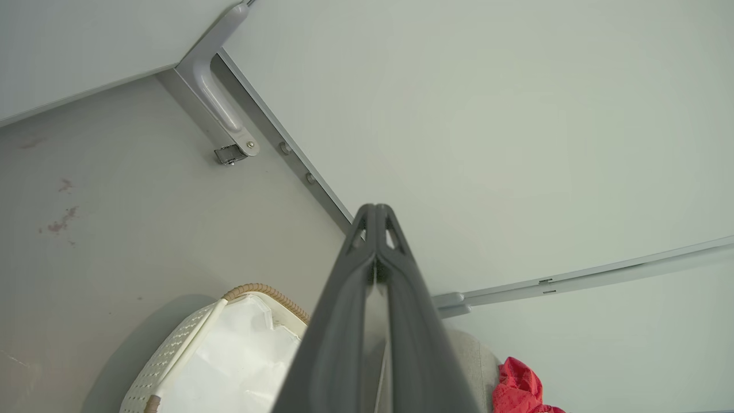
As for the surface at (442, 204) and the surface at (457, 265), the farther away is the surface at (457, 265).
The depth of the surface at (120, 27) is 283 millimeters.
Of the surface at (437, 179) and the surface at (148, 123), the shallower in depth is the surface at (148, 123).
